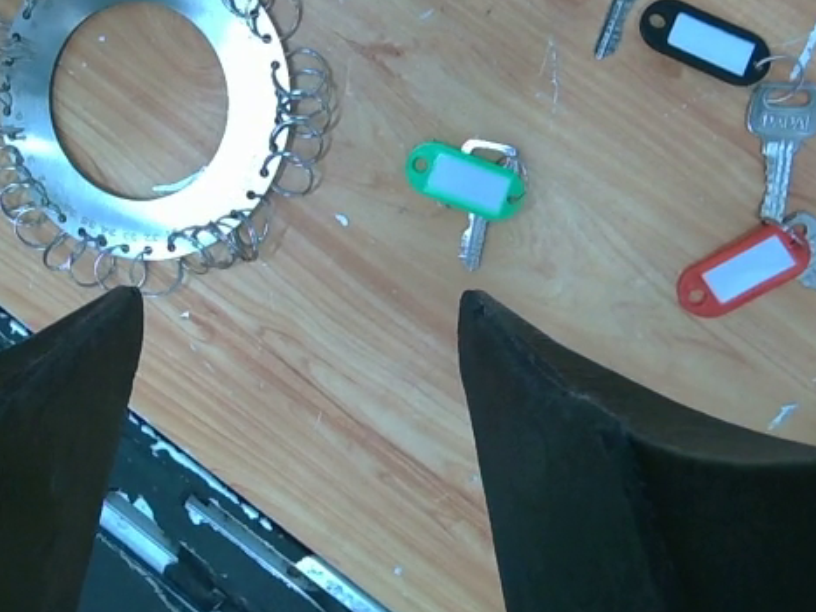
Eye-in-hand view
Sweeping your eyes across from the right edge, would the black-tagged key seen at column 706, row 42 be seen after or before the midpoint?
before
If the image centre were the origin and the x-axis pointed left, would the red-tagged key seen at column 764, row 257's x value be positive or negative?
negative
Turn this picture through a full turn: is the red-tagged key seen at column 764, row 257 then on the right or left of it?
right
